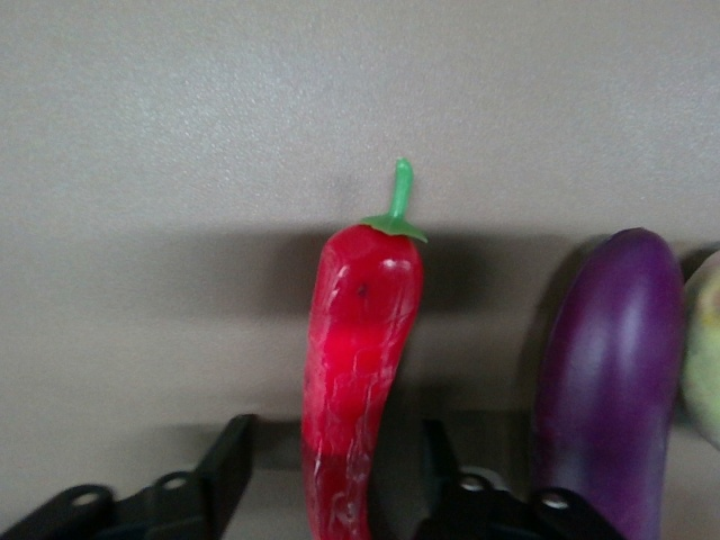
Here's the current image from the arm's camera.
- The distance from the gripper fingertips to the red chili pepper is what?
- Distance from the fingertips to the red chili pepper: 5.3 cm.
